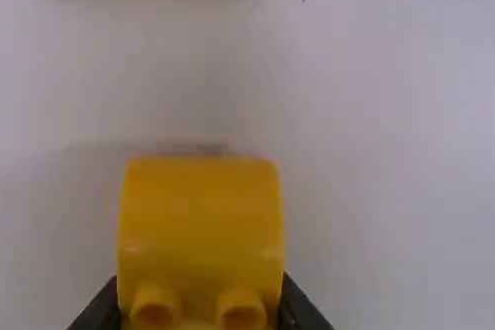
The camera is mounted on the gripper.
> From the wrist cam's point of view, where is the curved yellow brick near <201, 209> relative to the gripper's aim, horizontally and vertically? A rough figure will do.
Pointing the fingers straight at the curved yellow brick near <201, 209> calls for a shift of 0 millimetres to the right and 29 millimetres up.
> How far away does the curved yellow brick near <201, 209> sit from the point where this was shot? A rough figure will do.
The curved yellow brick near <201, 209> appears at a camera distance of 77 millimetres.
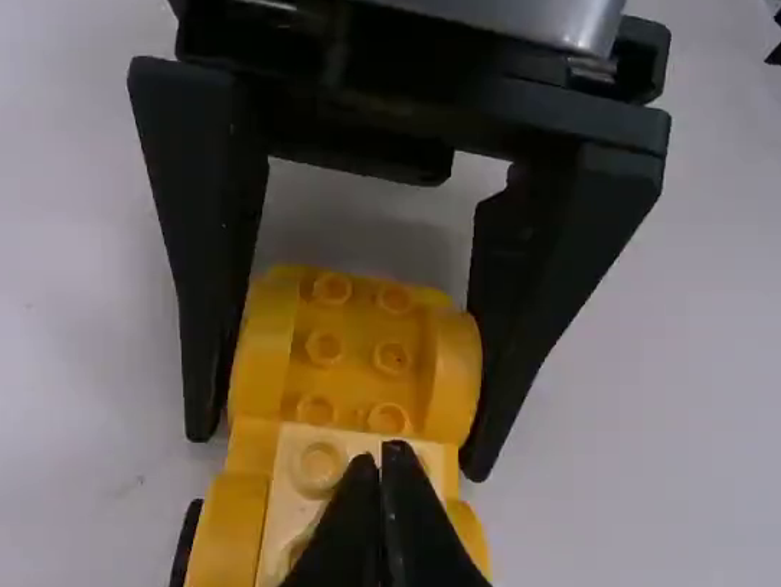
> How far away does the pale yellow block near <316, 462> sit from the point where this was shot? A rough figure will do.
The pale yellow block near <316, 462> appears at a camera distance of 104 millimetres.
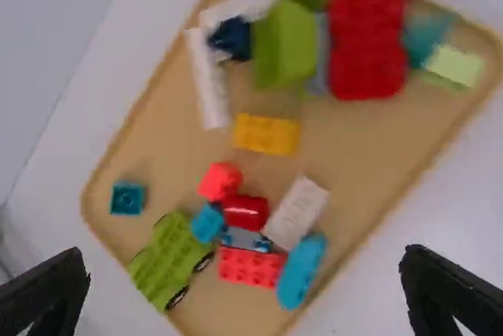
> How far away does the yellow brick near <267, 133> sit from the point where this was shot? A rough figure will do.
The yellow brick near <267, 133> appears at a camera distance of 290 millimetres.
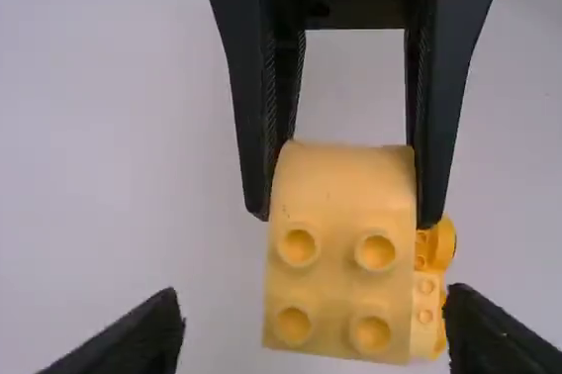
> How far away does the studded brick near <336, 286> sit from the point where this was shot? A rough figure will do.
The studded brick near <336, 286> appears at a camera distance of 80 millimetres.
